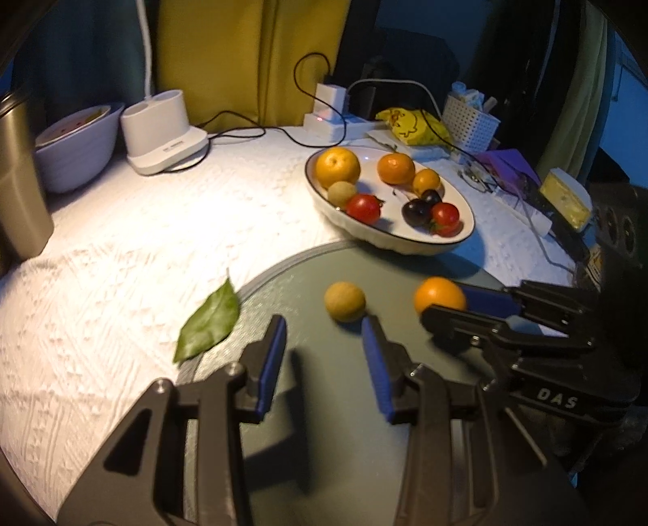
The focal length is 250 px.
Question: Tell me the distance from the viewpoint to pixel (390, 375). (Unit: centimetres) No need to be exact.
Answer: Roughly 7 cm from the viewpoint.

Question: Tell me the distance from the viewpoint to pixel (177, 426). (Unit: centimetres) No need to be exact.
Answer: It's roughly 6 cm from the lens.

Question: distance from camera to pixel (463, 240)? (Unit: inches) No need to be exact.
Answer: Around 7 in.

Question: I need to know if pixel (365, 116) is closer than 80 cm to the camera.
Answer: yes

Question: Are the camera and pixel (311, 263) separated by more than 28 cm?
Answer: no

